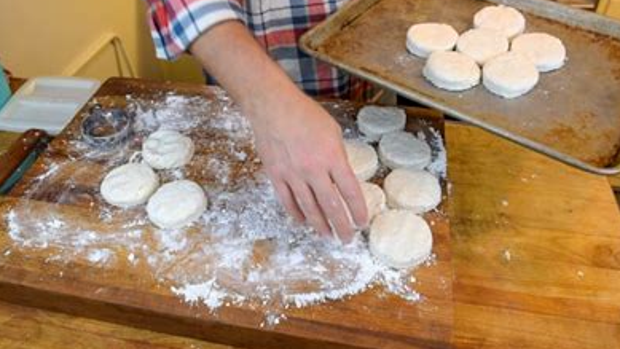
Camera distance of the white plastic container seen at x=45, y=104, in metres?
0.969 m

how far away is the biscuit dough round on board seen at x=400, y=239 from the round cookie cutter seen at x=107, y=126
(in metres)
0.390 m

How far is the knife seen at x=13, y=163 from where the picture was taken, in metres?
0.834 m

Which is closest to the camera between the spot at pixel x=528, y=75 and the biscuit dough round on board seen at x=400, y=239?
the biscuit dough round on board seen at x=400, y=239

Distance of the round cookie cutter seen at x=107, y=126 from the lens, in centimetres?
85.3 cm

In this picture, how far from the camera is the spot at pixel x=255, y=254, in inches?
28.0 in

